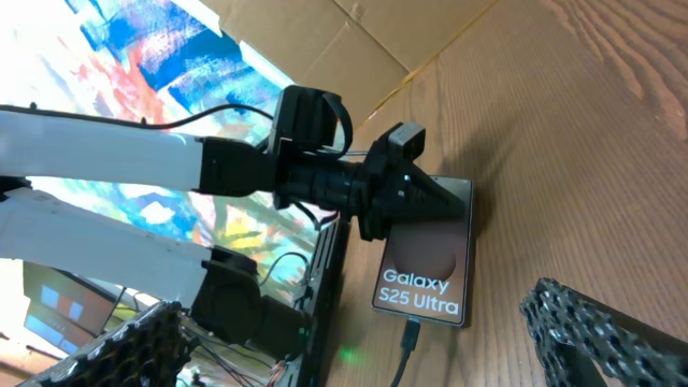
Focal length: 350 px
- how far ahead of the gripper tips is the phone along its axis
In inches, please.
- Approximately 7.2 in.
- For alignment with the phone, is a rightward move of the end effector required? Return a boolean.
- true
